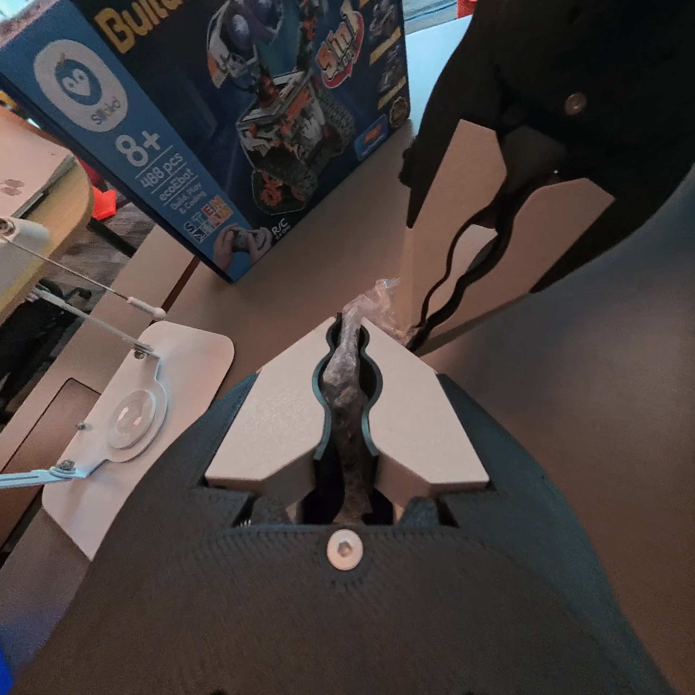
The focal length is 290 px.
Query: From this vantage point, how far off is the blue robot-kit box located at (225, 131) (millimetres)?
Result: 258 mm
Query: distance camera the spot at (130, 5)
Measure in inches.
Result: 7.3 in
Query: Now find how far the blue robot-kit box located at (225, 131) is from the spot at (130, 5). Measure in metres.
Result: 0.083 m
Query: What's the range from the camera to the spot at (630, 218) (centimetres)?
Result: 10.4 cm
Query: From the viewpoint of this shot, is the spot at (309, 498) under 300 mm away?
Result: Yes
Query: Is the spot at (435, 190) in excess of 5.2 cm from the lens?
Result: Yes
